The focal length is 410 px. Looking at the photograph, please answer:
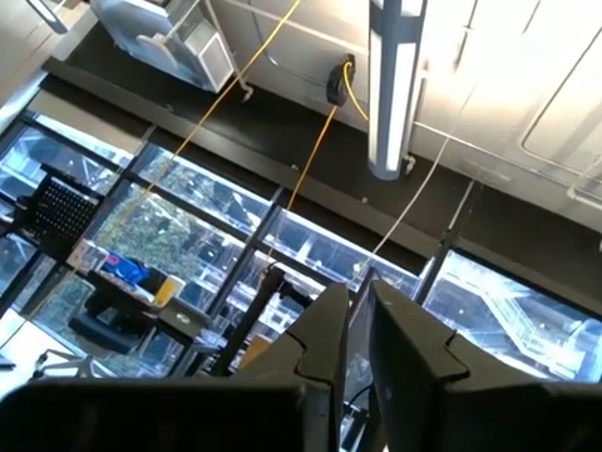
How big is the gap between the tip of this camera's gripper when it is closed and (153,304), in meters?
2.310

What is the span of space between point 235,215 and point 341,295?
140.23 inches

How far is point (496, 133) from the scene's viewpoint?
106.55 inches

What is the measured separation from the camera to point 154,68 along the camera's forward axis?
387.4cm

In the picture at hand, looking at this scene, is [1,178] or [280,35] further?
[1,178]

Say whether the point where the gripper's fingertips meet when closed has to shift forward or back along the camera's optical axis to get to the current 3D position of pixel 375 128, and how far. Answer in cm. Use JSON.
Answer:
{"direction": "forward", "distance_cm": 220.7}

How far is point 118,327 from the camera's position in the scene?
334.2 cm

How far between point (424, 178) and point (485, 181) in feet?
1.603

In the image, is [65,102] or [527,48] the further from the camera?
[65,102]

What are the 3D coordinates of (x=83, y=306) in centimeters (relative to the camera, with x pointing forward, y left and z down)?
(335.2, 175.4, 65.6)

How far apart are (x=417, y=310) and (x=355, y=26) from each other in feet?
9.206

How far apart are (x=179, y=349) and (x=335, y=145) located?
2.137 metres

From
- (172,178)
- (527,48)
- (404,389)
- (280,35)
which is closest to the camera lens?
(404,389)

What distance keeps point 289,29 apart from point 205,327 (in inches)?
83.66

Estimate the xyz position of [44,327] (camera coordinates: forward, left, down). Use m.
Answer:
(3.428, 2.111, 0.835)

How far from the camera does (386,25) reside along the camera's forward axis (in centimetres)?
155.0

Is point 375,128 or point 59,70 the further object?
point 59,70

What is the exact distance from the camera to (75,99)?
3.944m

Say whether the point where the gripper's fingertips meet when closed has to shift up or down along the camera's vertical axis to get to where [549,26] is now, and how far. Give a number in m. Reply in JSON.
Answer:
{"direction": "up", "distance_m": 0.989}

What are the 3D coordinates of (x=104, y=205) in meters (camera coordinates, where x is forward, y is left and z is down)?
(2.349, 1.106, -0.116)

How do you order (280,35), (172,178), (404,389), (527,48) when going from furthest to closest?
(172,178) > (280,35) > (527,48) > (404,389)

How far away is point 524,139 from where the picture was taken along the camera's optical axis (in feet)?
8.527

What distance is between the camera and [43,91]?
400.0 cm

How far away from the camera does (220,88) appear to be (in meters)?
3.504

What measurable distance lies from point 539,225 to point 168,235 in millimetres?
3096

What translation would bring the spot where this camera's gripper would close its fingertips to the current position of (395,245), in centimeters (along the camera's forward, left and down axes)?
(320.4, -76.9, 14.1)

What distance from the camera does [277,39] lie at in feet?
10.035
